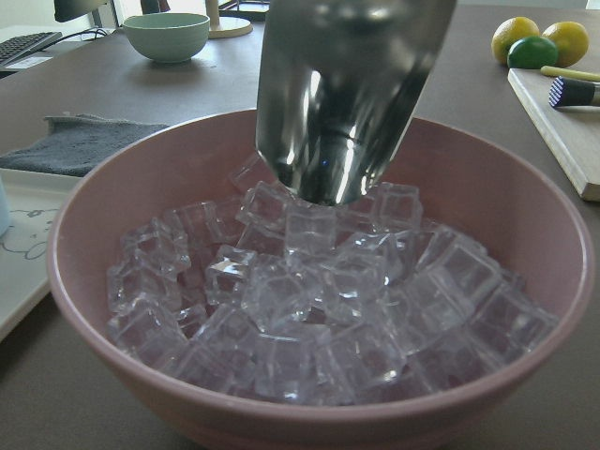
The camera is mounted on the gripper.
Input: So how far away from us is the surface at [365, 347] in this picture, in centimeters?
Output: 14.7 cm
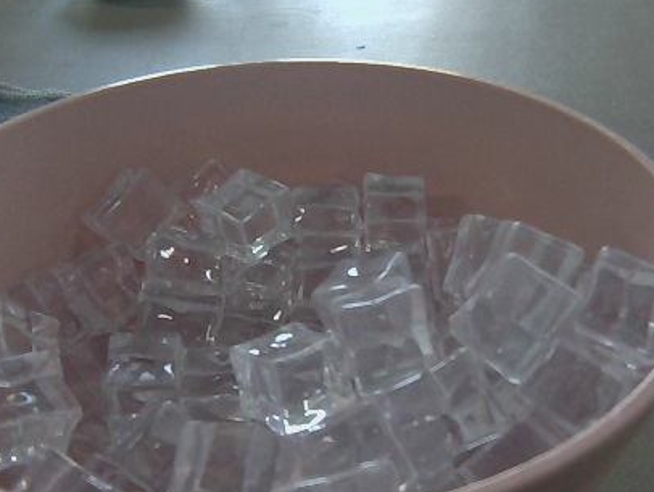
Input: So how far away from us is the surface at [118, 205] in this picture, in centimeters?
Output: 25.2 cm
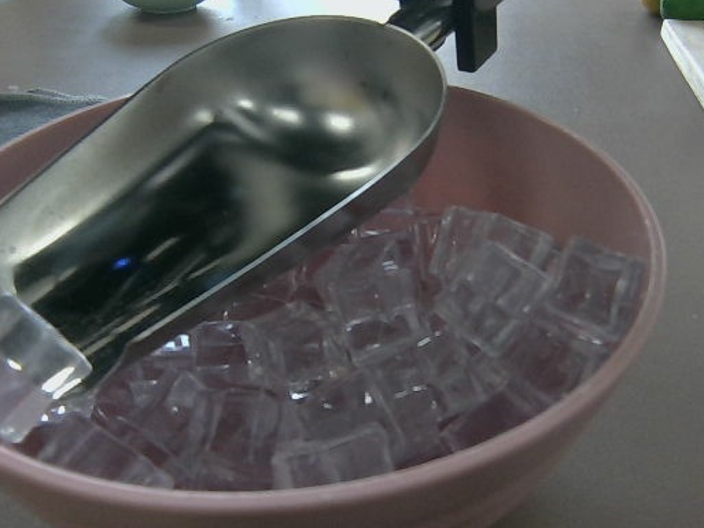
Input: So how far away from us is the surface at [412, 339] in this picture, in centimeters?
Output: 18.0 cm
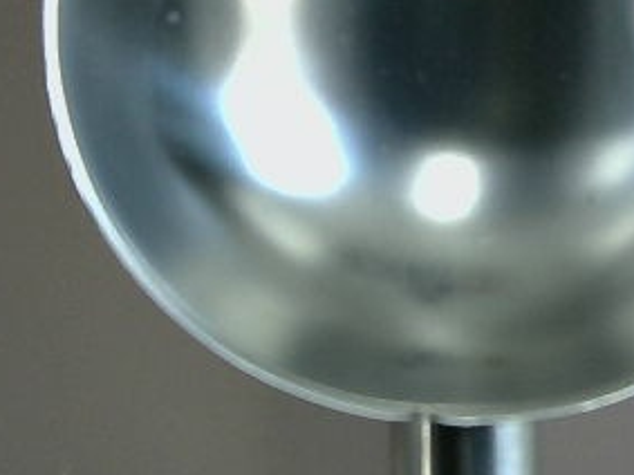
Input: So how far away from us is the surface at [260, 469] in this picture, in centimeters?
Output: 41.1 cm
